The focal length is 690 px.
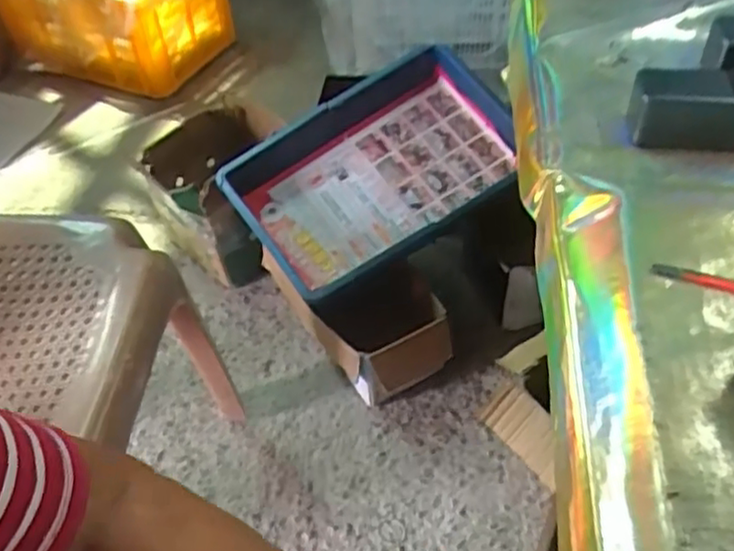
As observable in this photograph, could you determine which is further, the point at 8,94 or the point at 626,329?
the point at 8,94

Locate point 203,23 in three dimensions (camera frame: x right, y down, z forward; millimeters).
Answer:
(-345, -531, 1461)

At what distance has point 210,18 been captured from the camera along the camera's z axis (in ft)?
4.826

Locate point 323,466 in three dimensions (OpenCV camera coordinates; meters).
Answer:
(-0.063, 0.273, 0.993)

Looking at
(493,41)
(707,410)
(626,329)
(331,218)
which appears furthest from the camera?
(493,41)

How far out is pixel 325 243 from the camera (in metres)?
1.047

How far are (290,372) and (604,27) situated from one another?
650 millimetres

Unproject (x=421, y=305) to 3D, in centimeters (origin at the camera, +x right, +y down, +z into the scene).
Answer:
(7.5, 4.1, 95.3)

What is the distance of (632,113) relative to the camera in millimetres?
604

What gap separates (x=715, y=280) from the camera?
478 millimetres

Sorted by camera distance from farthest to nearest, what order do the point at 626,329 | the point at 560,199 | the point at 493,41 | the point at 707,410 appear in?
the point at 493,41 > the point at 560,199 > the point at 626,329 > the point at 707,410

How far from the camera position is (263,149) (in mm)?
1046

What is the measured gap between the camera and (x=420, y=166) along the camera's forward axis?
3.486 feet

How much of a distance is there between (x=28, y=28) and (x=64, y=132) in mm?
238

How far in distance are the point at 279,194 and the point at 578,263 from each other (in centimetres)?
63.1

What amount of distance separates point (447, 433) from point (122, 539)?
78.8 cm

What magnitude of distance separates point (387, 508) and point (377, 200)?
1.474 ft

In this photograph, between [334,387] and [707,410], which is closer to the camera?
[707,410]

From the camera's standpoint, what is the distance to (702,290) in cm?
47.2

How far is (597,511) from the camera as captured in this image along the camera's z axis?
0.394 meters

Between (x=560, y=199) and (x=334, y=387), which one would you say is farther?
(x=334, y=387)

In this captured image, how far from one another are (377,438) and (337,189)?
1.244 feet

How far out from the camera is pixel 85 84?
1520mm
